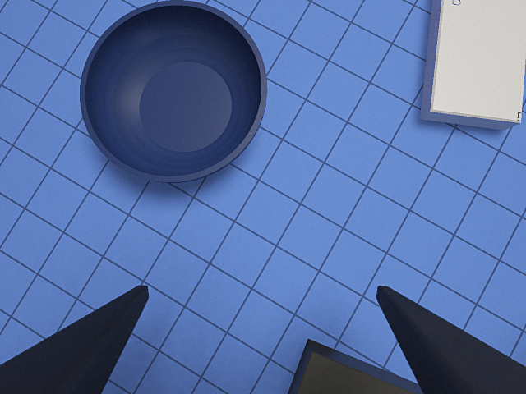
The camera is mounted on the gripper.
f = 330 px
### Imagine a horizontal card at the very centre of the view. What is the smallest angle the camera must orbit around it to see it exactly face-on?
About 6 deg

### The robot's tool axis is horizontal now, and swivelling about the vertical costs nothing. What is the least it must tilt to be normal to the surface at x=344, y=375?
About 90 deg

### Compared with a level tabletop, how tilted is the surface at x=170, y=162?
About 37 deg

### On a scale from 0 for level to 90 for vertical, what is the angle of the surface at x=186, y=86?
About 0 deg

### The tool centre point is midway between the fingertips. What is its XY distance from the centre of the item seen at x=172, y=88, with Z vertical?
About 9.0 cm

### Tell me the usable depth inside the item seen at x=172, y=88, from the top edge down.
About 2.1 cm

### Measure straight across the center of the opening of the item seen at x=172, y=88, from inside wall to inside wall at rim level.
About 7.7 cm

